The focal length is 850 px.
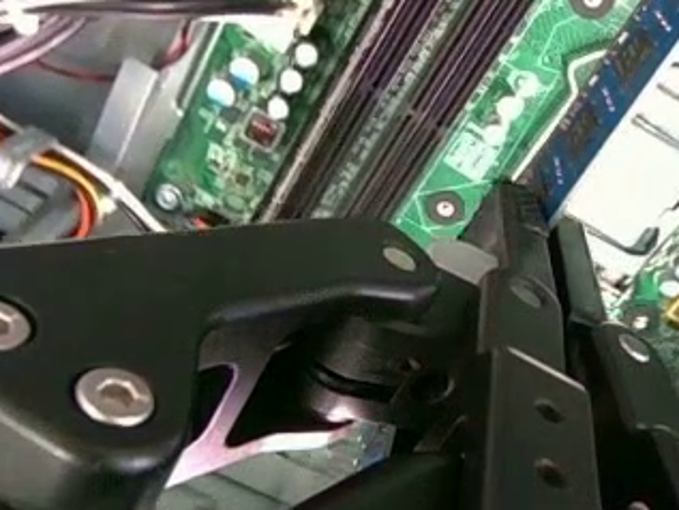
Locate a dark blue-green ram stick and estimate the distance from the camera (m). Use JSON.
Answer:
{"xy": [637, 80], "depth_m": 0.151}

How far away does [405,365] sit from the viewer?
0.115m

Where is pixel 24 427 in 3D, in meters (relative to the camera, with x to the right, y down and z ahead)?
(-0.025, 0.014, 0.072)

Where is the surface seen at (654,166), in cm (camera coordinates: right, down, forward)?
(8.9, -2.6, 23.3)

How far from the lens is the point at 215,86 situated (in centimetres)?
24.4

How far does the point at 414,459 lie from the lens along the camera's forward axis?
8.8 cm

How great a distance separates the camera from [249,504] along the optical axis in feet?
1.135

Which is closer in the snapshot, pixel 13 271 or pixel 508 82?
pixel 13 271

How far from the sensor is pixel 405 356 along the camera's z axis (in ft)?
0.374

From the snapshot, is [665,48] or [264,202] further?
[264,202]

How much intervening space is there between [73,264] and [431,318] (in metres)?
0.048

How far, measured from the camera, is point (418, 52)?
23.1cm

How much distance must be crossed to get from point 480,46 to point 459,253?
10.6cm

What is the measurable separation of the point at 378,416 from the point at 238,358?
0.078ft

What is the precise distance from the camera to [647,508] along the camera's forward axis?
93mm

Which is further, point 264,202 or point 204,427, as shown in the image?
point 264,202

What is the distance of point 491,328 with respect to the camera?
110 millimetres

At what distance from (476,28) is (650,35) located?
0.078 meters
